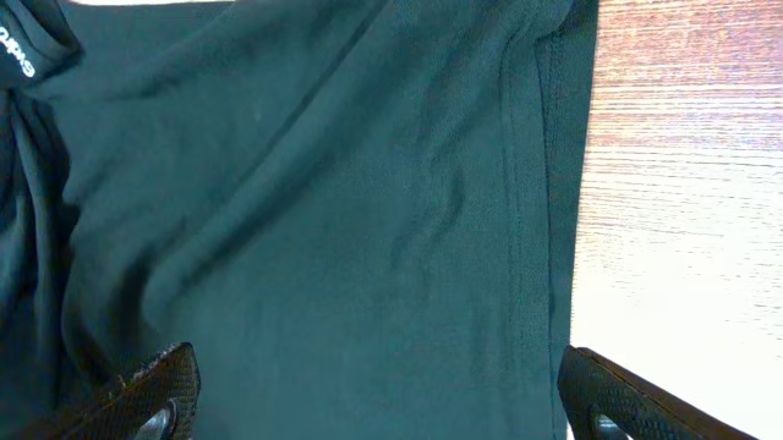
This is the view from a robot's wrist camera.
The displacement from the fingertips to the black fabric @ (x=291, y=164) in the end-effector frame is 6 cm left, 0 cm up and 15 cm forward.
